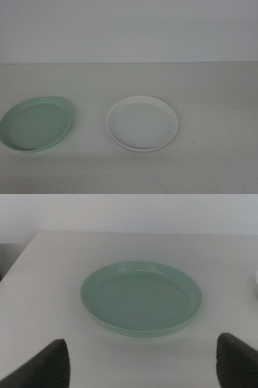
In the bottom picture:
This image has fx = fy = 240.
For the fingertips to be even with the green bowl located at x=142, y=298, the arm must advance 9.8 inches.
